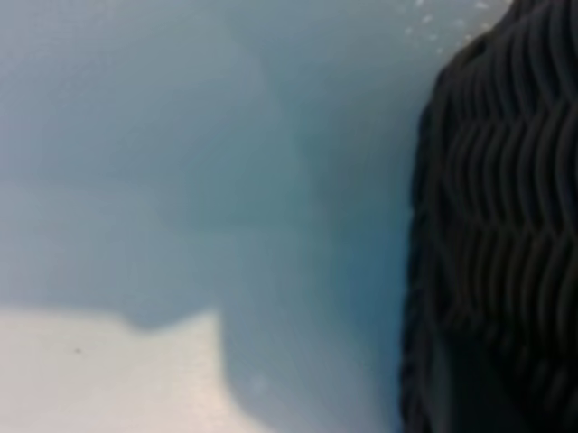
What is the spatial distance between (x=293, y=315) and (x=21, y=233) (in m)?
0.070

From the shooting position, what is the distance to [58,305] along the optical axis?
0.361ft

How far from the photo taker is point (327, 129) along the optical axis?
12.6 cm

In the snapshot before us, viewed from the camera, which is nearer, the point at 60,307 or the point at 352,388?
the point at 60,307

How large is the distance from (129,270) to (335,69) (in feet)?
0.243

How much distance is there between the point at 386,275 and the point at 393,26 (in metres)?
0.072

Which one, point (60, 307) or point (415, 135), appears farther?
point (415, 135)

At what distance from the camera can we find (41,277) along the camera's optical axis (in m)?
0.108

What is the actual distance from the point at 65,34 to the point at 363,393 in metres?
0.125

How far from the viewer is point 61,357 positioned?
112 millimetres

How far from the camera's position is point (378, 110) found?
0.132m

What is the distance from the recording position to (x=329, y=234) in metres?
0.132

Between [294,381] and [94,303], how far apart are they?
59 millimetres

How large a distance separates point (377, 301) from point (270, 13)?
0.087 metres

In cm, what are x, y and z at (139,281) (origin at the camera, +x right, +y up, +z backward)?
(-3.8, -1.9, -11.6)

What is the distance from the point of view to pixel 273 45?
11.9 cm

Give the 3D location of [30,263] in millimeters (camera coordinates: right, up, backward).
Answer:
(-60, -13, -107)

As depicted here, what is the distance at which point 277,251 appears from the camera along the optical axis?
0.415ft

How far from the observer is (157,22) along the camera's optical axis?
10.8 cm

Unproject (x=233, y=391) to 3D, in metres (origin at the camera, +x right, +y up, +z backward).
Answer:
(-0.017, -0.051, -0.128)
